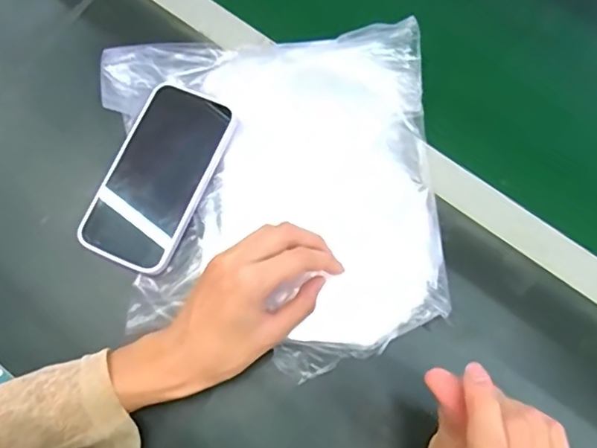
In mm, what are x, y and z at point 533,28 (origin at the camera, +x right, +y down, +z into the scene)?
(218, -182, 524)

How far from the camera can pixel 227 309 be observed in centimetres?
36.5

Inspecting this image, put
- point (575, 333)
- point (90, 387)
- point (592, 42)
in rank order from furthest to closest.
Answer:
point (592, 42)
point (575, 333)
point (90, 387)

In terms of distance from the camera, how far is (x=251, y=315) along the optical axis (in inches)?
14.65

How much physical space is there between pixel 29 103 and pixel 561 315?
1.562 feet

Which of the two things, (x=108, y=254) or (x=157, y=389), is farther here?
(x=108, y=254)

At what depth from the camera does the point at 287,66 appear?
1.480 ft

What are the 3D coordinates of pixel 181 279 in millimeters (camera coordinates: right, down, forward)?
(-90, 43, 432)

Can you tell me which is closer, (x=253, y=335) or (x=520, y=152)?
(x=253, y=335)

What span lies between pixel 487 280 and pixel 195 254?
22.4 cm

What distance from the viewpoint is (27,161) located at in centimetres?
50.9

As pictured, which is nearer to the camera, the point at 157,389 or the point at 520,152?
the point at 157,389

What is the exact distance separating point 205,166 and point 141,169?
2.13 inches

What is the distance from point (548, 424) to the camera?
28.6 cm

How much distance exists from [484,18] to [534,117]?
0.104 meters

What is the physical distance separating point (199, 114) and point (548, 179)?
0.338 meters

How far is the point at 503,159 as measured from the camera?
1.818 feet

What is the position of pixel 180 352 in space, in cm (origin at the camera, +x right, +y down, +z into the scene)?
(-7.9, 8.5, 37.5)

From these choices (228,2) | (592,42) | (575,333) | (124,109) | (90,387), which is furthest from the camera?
(228,2)

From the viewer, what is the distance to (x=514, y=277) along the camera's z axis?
0.426 metres

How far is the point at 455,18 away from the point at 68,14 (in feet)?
1.159

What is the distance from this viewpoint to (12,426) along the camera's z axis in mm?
355

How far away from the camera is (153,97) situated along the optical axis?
46.3 centimetres
